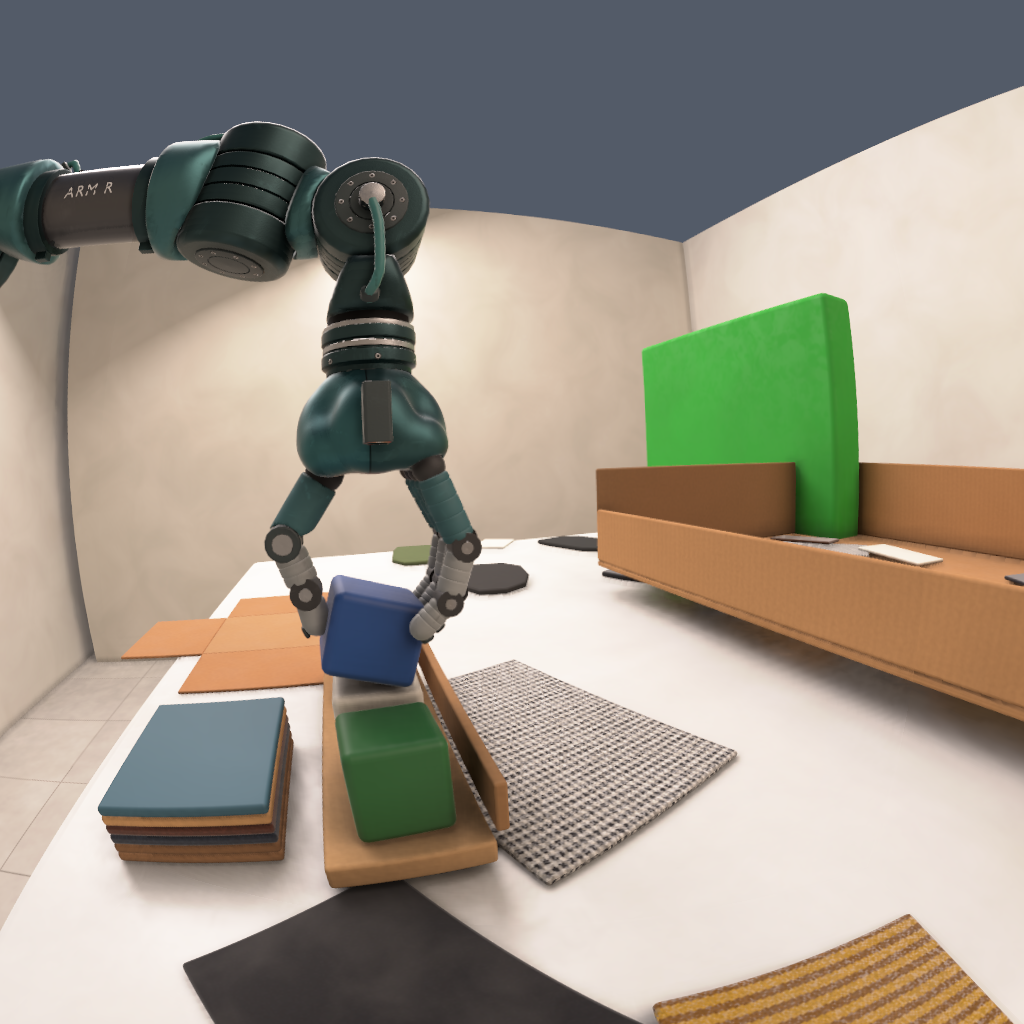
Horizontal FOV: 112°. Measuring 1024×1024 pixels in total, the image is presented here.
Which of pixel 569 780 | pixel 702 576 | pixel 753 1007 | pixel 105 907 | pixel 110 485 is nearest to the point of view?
pixel 753 1007

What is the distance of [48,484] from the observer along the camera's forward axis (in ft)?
6.503

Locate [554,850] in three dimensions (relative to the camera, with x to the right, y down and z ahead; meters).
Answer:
(0.026, 0.206, 0.274)

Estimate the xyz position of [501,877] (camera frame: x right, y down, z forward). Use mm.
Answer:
(-6, 215, 258)

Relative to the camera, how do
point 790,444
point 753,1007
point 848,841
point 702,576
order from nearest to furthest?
point 753,1007 < point 848,841 < point 702,576 < point 790,444

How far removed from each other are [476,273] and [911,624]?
2.803 m

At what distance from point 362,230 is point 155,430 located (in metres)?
2.641

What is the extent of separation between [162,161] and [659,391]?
1.476 meters

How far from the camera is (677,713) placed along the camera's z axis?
1.476 ft

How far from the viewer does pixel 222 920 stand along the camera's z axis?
19.9 cm

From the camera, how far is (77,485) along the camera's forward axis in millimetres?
2108

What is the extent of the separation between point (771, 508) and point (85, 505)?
300.8 cm

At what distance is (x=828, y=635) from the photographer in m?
0.438

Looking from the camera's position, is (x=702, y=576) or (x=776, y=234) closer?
(x=702, y=576)

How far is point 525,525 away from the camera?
292.4 centimetres

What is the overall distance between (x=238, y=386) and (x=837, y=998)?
2843 millimetres

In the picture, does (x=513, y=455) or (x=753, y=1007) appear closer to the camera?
(x=753, y=1007)

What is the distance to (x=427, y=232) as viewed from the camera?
259.6cm

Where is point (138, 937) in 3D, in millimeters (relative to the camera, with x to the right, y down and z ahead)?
(-204, 232, 167)

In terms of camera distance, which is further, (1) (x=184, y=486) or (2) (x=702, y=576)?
(1) (x=184, y=486)

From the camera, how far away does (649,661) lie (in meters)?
0.581

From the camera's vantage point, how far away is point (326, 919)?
210mm

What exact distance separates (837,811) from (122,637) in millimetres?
3089
